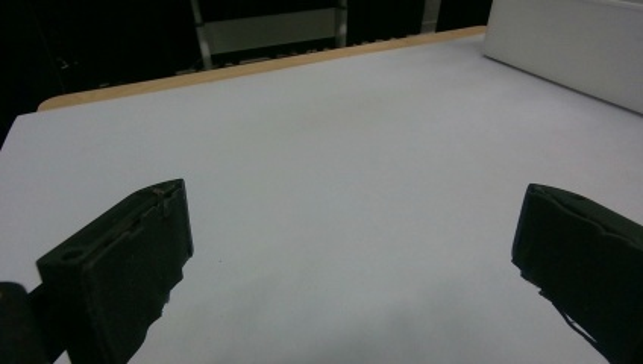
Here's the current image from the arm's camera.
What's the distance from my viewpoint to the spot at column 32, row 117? About 0.337 m.
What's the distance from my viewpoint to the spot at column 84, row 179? About 0.258 m.
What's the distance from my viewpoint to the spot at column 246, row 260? About 0.197 m.
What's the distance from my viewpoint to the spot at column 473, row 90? About 0.386 m.
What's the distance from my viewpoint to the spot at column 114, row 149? About 0.291 m.
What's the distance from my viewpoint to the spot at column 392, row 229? About 0.216 m.
